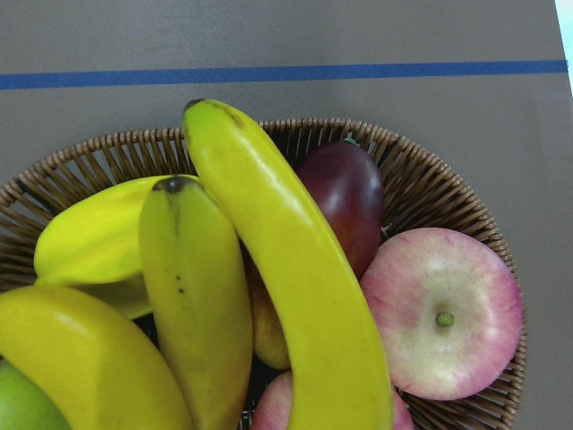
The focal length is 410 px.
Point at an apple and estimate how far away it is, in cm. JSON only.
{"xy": [442, 295], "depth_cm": 19.0}
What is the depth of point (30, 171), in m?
0.21
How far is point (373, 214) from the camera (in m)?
0.20
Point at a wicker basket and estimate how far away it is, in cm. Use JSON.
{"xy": [426, 194], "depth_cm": 25.0}
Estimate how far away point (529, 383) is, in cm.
27.3
